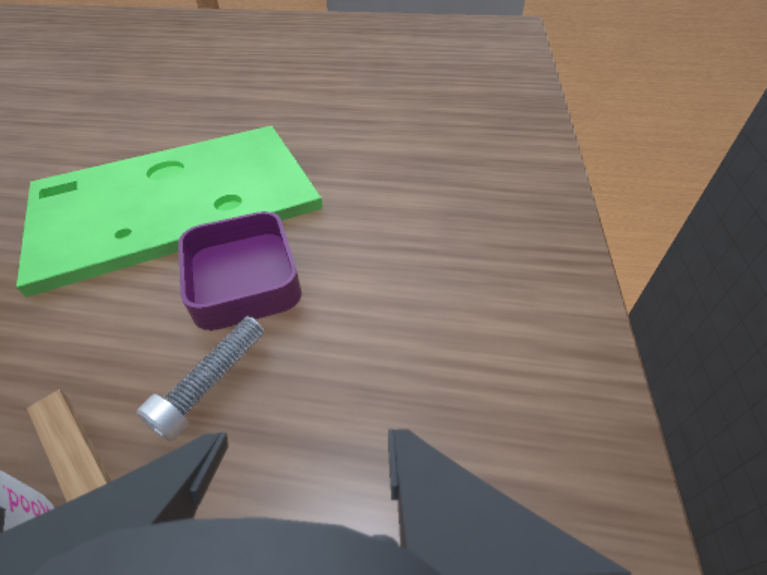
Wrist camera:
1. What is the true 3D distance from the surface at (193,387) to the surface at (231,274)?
8 cm.
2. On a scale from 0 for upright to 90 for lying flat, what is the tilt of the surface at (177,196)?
90 degrees.
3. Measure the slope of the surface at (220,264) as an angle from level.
0 degrees.
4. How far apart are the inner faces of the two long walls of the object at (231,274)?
5 cm.
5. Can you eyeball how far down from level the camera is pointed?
47 degrees.
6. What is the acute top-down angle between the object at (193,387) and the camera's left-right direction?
59 degrees.
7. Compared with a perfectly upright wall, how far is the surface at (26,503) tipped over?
0 degrees.
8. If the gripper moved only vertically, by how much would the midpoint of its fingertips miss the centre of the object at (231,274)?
13 cm.
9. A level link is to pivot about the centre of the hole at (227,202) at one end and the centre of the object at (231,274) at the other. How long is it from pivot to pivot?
6 cm.
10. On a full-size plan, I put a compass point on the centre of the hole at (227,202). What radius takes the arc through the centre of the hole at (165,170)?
7 cm.
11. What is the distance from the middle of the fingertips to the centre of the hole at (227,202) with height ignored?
19 cm.
